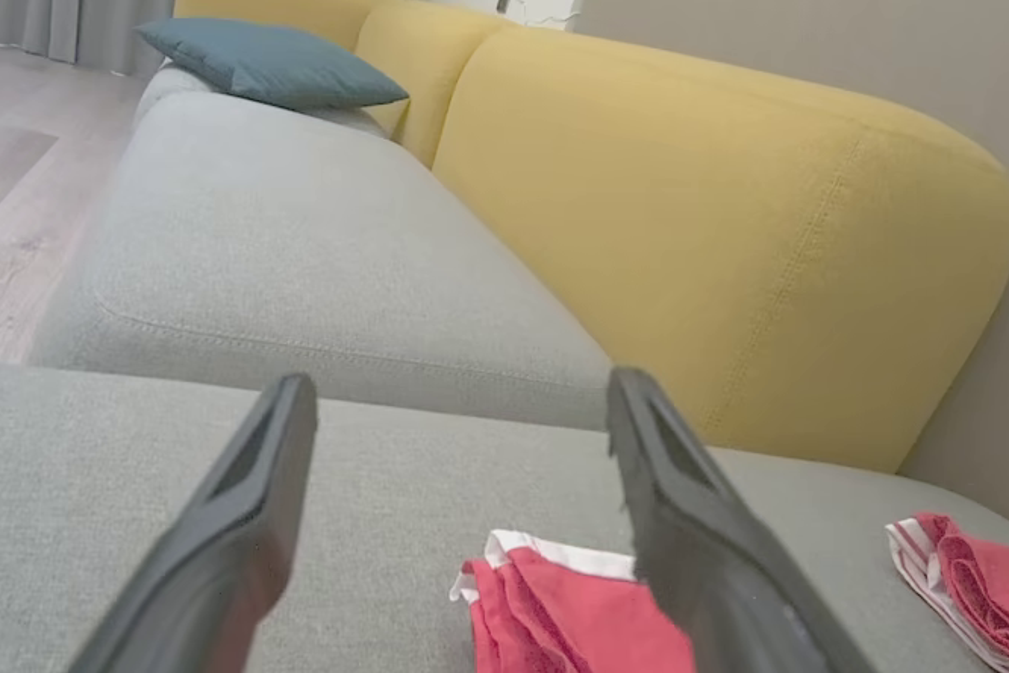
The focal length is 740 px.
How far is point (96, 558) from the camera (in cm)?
29.2
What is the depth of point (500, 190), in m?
1.30
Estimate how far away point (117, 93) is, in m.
2.98
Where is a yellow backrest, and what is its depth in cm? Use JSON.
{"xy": [730, 235], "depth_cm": 74.4}
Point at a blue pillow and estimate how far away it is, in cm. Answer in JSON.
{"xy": [267, 61], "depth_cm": 162.4}
